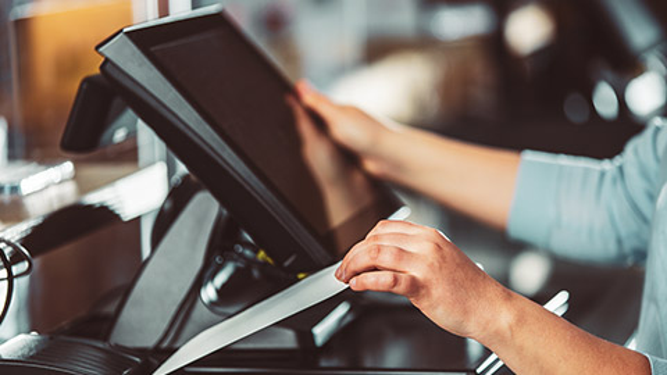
Operator: From the camera's point of view, which is nearer: the touchscreen monitor at [260, 138] or the shirt cuff at [534, 199]?
Robot: touchscreen monitor
Operator: For the log: distance between the shirt cuff at [534, 199] and the touchscreen monitor at [260, 138]? [feet] Just the number.
Robot: 1.5
